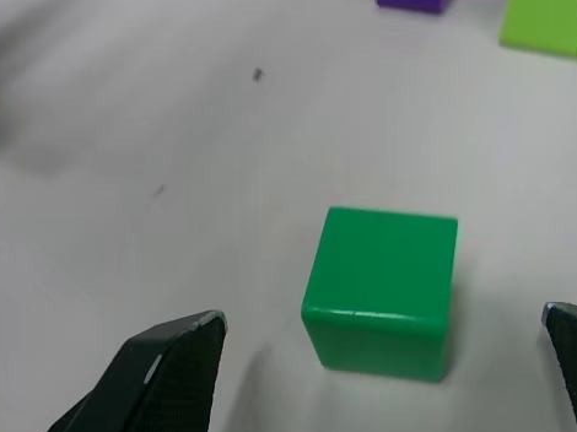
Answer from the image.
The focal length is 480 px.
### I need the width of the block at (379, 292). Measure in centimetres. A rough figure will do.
Approx. 3 cm

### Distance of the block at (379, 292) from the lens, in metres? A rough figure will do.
Approx. 0.10 m

